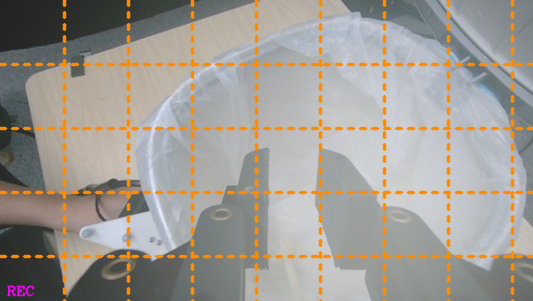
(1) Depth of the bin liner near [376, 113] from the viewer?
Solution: Around 23.3cm.
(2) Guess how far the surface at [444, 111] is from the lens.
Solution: Around 18.4cm.
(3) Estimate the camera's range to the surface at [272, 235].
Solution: Around 37.3cm.
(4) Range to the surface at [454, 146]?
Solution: Around 18.4cm.
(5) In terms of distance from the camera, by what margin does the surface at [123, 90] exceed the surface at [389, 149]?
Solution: Around 22.2cm.
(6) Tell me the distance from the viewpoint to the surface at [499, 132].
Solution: Around 16.2cm.
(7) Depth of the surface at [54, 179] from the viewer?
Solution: Around 39.7cm.
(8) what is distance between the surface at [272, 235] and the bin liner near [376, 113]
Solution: Around 22.1cm.
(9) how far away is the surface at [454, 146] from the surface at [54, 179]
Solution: Around 48.8cm.
